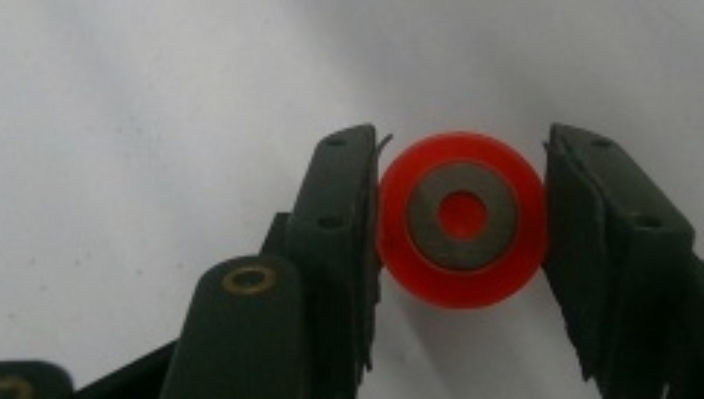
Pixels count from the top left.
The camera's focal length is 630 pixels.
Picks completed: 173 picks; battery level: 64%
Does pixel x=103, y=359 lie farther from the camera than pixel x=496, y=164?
yep
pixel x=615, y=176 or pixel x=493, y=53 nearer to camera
pixel x=615, y=176
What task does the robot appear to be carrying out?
Gripping a round object
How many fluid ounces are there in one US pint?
There are 16 US fluid ounces in one US pint.
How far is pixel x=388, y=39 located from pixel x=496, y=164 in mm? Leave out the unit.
63
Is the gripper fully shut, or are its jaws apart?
Its jaws are apart, with a round object between them.
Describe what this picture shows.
A dark two-jawed gripper is around a round red object with a grey ring in its middle, above a plain whitish surface.
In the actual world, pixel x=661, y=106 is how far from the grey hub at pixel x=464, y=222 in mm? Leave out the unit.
72
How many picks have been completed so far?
173 picks
